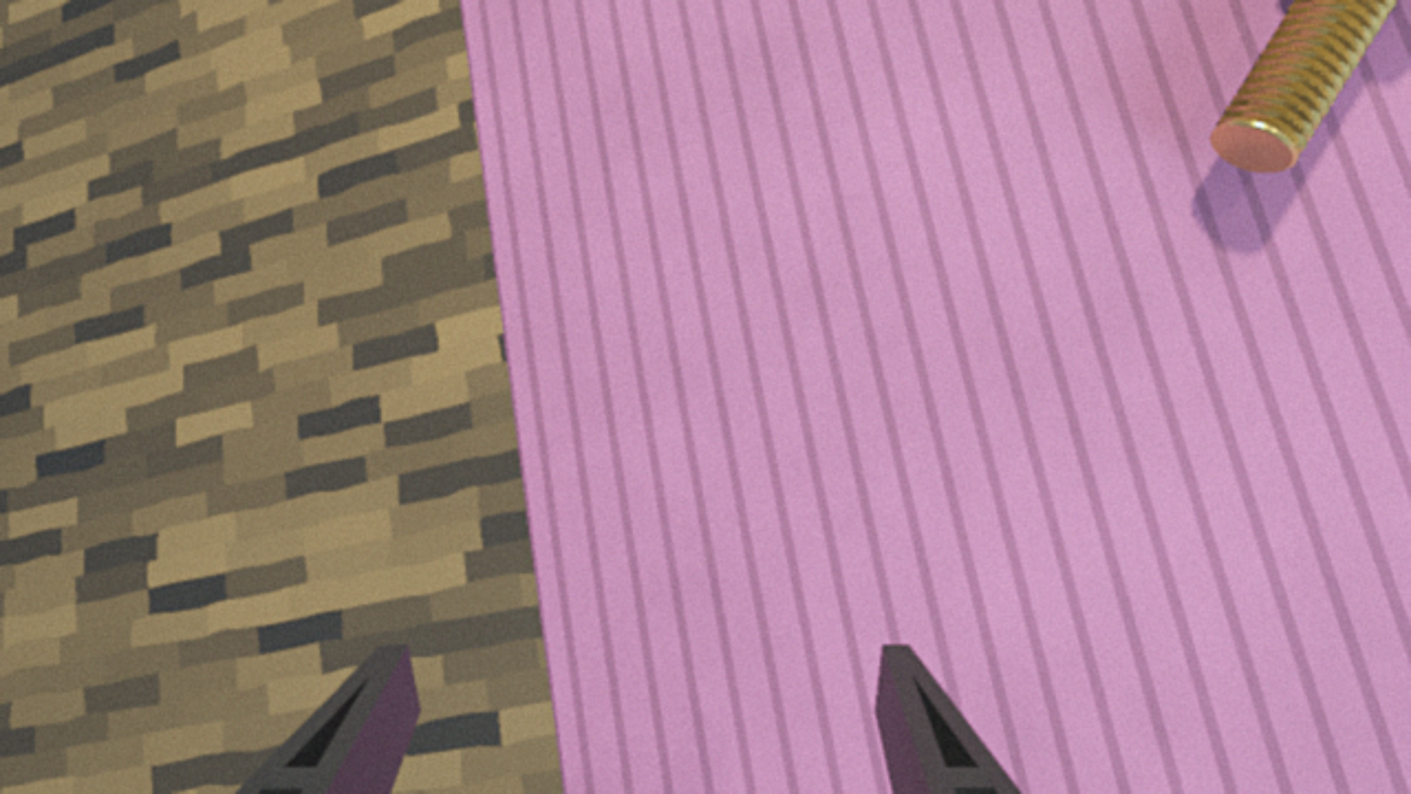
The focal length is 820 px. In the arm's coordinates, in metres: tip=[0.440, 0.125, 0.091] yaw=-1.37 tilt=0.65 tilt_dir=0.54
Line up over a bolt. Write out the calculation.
Bolt: pixel (1295, 82)
Where the gripper would land, going straight down: (745, 627)
Error right in the picture ≈ 0.134 m
Error up in the picture ≈ 0.125 m
Picture right, in the arm's axes = (cos(yaw), sin(yaw)) = (cos(-1.37), sin(-1.37)) = (0.199, -0.980)
Picture up, in the arm's axes = (-sin(yaw), cos(yaw)) = (0.980, 0.199)
Move = error right × picture right + error up × picture up = 0.134 × (0.199, -0.980) + 0.125 × (0.980, 0.199) = (0.149, -0.106) m
New position = tip + move = (0.440, 0.125) + (0.149, -0.106) = (0.589, 0.019) m
Length of the move = √(0.149² + (-0.106)²) = 0.183 m
Lined up before the move (within 0.02 m)? 0.183 ≥ 0.02, so no
